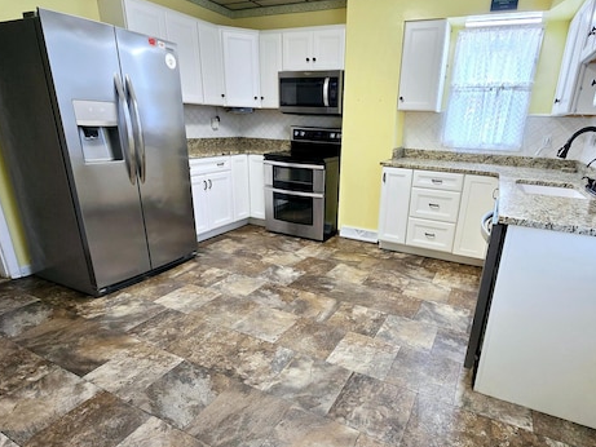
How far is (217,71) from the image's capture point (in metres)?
4.11

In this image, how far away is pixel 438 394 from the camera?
168 cm

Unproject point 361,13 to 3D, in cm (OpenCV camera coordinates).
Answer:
(65, -208, 349)

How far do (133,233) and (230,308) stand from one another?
100cm

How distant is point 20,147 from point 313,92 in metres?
2.61

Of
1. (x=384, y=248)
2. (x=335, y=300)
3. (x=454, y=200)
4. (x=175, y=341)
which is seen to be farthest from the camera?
(x=384, y=248)

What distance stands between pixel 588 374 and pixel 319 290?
181cm

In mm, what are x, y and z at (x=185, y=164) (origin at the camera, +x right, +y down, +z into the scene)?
(-949, -502, 3173)

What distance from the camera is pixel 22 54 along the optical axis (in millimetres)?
2418

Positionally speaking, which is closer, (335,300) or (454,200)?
(335,300)

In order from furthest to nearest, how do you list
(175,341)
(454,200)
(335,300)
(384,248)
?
(384,248), (454,200), (335,300), (175,341)

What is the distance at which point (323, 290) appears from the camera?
282cm

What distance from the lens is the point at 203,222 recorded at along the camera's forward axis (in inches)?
153

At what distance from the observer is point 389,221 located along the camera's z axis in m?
3.55

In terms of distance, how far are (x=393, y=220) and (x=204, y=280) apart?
1917 mm

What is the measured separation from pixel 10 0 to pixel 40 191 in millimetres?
1397

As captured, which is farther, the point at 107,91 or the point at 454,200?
the point at 454,200

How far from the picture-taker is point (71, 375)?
193 centimetres

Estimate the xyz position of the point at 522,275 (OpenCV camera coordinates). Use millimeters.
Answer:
(1039, 241, 1482)

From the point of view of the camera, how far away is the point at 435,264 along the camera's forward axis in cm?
330

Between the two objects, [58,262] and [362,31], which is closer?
[58,262]

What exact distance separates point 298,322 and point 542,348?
4.74 feet

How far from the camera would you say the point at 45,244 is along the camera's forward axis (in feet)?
9.51
